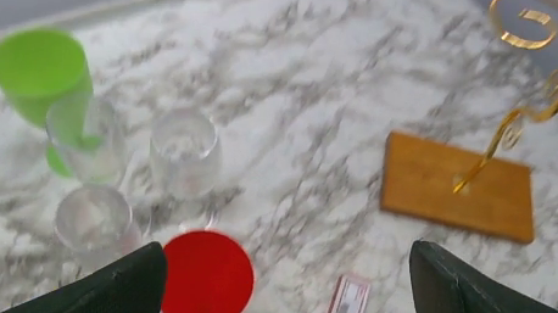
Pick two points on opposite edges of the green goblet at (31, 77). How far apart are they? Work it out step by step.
Real size ≈ 8.5 cm
Edge pixels: (6, 97), (79, 42)
Size in pixels = √((79 − 6)² + (97 − 42)²) = 91 px
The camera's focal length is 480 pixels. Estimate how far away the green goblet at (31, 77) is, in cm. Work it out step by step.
Distance from the camera = focal length × real size ÷ size in pixels = 480 × 8.5 ÷ 91 = 44.8 cm
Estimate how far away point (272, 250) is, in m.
0.578
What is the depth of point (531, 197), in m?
0.662
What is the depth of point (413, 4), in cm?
82.2
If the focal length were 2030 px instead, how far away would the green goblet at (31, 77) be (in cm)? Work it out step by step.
Distance from the camera = focal length × real size ÷ size in pixels = 2030 × 8.5 ÷ 91 = 189.6 cm
